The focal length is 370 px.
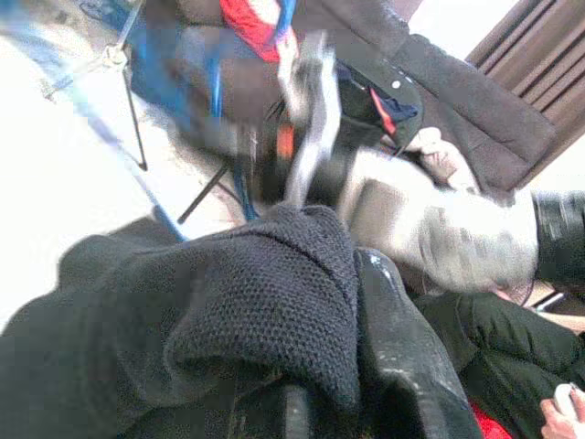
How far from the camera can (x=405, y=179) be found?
25.3 cm

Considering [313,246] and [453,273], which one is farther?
[453,273]

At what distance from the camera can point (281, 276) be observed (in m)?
0.061

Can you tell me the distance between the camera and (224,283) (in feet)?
0.209

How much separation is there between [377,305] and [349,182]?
0.190 metres

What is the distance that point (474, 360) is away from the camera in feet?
2.590

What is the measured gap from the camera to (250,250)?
0.220ft

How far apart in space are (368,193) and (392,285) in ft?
0.615

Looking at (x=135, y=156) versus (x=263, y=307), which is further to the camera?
(x=135, y=156)

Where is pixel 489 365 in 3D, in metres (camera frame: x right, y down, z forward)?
(0.411, 0.310, 0.776)

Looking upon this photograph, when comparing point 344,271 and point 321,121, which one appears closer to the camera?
point 344,271

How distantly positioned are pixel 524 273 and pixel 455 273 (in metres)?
0.044

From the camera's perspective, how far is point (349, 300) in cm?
6.2

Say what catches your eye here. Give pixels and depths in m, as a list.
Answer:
- dark knit cloth (248, 311): 0.058 m

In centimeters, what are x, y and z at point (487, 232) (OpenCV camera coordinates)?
(13.0, 1.0, 24.8)

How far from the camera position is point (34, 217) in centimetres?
97.2

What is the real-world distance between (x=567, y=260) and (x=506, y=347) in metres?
0.637

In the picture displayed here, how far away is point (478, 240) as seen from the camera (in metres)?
0.248
